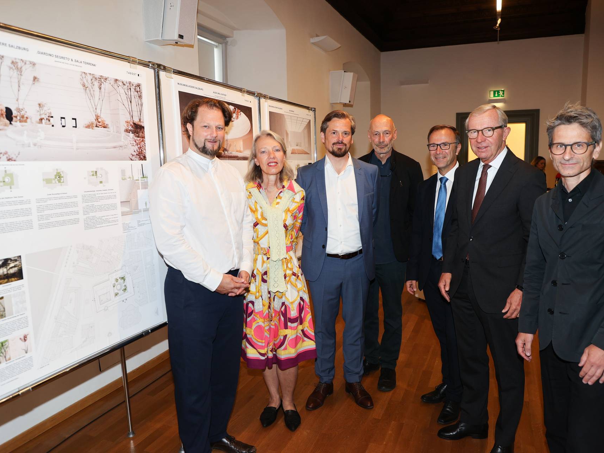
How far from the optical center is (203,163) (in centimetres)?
229

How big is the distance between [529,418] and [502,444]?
679 mm

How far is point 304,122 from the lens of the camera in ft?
15.5

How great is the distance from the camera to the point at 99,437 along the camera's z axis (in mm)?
2707

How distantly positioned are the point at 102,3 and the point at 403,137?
7.23 meters

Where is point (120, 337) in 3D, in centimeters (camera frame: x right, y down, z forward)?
(-96, 59, 232)

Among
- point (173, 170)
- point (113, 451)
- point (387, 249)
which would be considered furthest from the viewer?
point (387, 249)

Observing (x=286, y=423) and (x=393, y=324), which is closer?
(x=286, y=423)

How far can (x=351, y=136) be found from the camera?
2.97 meters

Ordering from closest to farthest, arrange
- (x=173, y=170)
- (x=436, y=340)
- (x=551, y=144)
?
(x=551, y=144), (x=173, y=170), (x=436, y=340)

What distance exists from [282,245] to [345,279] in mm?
544

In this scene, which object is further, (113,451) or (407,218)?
(407,218)

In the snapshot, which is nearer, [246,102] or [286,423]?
[286,423]

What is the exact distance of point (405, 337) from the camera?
4294mm

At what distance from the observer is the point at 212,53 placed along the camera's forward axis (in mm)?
5181

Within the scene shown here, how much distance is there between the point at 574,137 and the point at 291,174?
157 cm

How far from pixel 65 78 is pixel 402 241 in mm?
2319

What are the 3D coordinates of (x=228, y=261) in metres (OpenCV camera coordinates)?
(-0.39, 0.19, 2.30)

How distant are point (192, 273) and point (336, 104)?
5.33 m

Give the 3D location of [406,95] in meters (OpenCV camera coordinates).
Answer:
(2.19, -2.75, 9.09)

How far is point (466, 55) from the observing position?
861cm

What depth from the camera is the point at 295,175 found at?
11.0 ft

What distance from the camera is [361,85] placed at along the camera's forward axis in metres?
8.59
